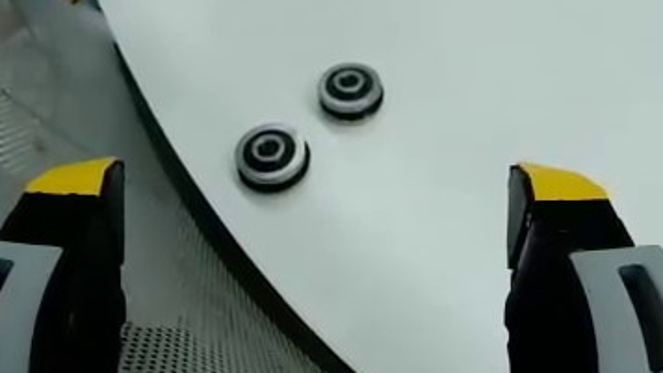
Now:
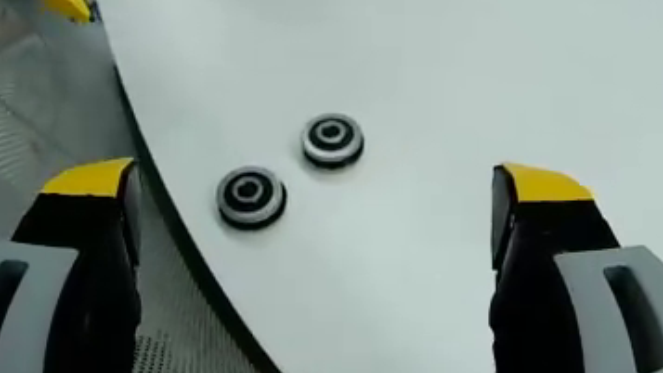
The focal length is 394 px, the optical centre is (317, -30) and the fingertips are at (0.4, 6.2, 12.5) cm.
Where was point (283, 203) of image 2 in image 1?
[306, 160]
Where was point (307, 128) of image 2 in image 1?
[323, 79]
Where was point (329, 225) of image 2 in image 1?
[352, 181]
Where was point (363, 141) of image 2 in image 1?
[382, 90]
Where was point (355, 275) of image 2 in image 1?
[389, 231]
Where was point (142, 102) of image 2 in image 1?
[146, 74]
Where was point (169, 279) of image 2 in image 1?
[189, 252]
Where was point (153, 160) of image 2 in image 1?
[162, 131]
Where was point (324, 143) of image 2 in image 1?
[342, 93]
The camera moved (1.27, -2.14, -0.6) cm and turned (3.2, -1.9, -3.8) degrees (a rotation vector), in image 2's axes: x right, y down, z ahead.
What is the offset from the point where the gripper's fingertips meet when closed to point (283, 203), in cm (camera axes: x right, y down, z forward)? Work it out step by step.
In image 1: (306, 160)
Lens distortion: too large to triangulate
Estimated depth ≈ 21.1 cm
Right of the camera ≈ -2.1 cm
Down from the camera ≈ 14.3 cm
Offset = (right, down, depth) - fingertips = (-2.1, 14.3, 21.1) - (0.4, 6.2, 12.5) = (-2.5, 8.1, 8.6) cm
Would the fingertips close on that exact spot? no
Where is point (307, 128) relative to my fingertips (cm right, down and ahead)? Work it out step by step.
In image 1: (323, 79)
Lens distortion: too large to triangulate
Estimated depth ≈ 25.7 cm
Right of the camera ≈ -0.7 cm
Down from the camera ≈ 11.0 cm
Offset = (right, down, depth) - fingertips = (-0.7, 11.0, 25.7) - (0.4, 6.2, 12.5) = (-1.1, 4.8, 13.2) cm
Would the fingertips close on that exact spot? no
